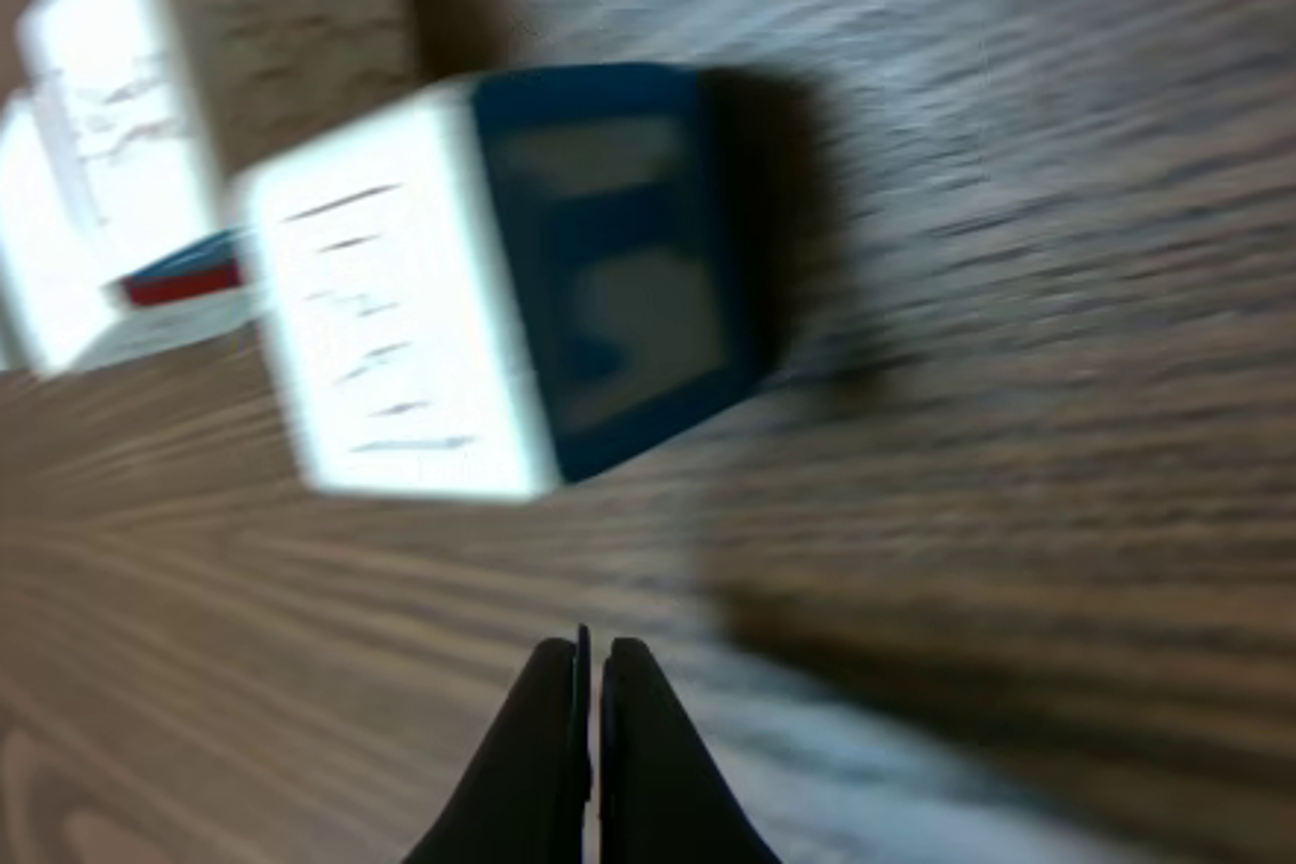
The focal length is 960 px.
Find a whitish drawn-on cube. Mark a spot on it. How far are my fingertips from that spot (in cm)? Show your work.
Where the fingertips would meet: at (590, 682), depth ≈ 9.5 cm
Whitish drawn-on cube: at (506, 321), depth ≈ 6.7 cm
Forward = object depth − fingertip depth = 6.7 − 9.5 = -2.8 cm
Right of the fingertips ≈ -0.6 cm
Down from the fingertips ≈ -3.6 cm
Distance = √(forward² + right² + down²) = √((-2.8)² + (-0.6)² + (-3.6)²) = 4.6 cm
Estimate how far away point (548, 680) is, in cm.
8.1
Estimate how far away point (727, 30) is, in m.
0.08
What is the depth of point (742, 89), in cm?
8.3
